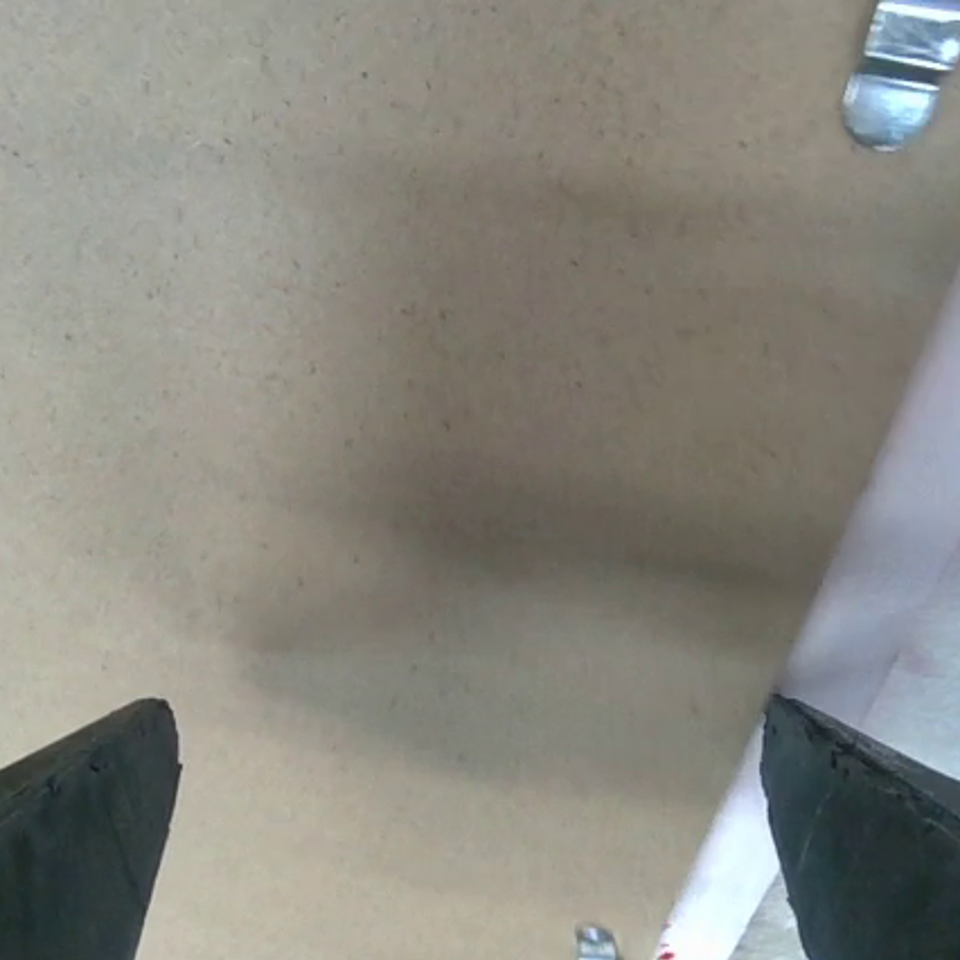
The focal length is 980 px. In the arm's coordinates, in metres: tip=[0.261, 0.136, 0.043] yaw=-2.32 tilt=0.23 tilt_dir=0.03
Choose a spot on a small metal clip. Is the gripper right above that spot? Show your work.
Small metal clip: pixel (916, 55)
Going straight down, the gripper lands at: (493, 615)
Gap right in the picture ≈ 0.047 m
Gap up in the picture ≈ 0.089 m
Picture right, in the arm's axes = (cos(yaw), sin(yaw)) = (cos(-2.32), sin(-2.32)) = (-0.681, -0.732)
Picture up, in the arm's axes = (-sin(yaw), cos(yaw)) = (0.732, -0.681)
Move = gap right · picture right + gap up · picture up = 0.047 · (-0.681, -0.732) + 0.089 · (0.732, -0.681) = (0.033, -0.095) m
Target = tip + move = (0.261, 0.136) + (0.033, -0.095) = (0.294, 0.041) m
Distance to move = √(0.033² + (-0.095)²) = 0.101 m
Lined up (within 0.02 m)? 0.101 ≥ 0.02, so no
